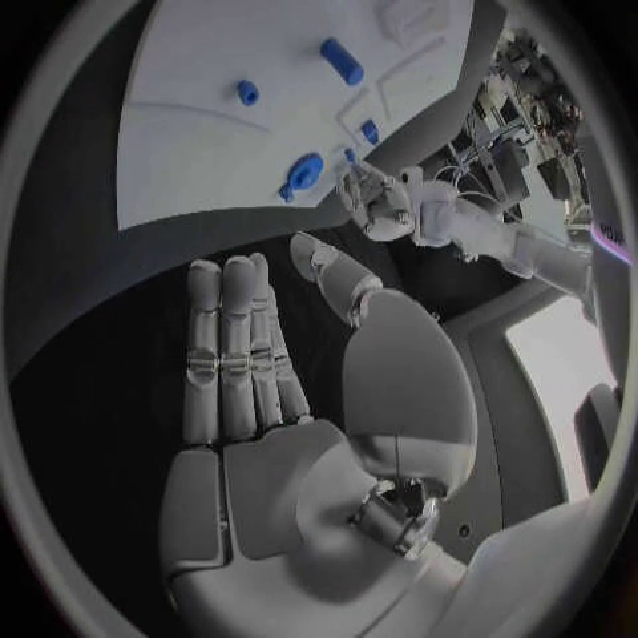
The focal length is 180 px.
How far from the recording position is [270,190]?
24.9 cm

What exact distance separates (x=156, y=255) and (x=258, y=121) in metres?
0.194

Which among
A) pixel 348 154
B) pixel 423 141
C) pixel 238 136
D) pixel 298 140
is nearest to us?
pixel 238 136

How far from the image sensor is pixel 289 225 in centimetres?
43.5

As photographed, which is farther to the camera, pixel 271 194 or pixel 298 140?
pixel 271 194

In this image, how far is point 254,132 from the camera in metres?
0.136

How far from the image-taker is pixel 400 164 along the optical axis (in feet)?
1.505

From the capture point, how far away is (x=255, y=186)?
0.218 m

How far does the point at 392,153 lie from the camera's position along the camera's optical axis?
36.4cm

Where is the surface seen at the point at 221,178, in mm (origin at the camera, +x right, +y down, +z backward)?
(-105, -127, -164)

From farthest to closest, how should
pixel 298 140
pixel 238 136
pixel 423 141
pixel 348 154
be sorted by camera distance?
pixel 423 141
pixel 348 154
pixel 298 140
pixel 238 136

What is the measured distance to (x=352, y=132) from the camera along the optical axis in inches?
8.49

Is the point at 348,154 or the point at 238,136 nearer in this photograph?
the point at 238,136

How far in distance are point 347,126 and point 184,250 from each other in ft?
0.938

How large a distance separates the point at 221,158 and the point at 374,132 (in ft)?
0.695

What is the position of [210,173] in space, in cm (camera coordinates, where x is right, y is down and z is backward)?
(-10.9, -12.3, -14.7)

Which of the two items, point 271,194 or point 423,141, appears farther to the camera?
point 423,141

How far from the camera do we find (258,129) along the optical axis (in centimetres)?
13.5

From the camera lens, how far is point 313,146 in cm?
20.9

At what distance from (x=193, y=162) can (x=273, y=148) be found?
9.4cm

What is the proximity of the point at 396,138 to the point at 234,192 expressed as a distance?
1.189 ft

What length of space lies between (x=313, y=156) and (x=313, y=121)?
59 millimetres

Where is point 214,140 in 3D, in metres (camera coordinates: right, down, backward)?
(-0.089, -0.128, -0.115)
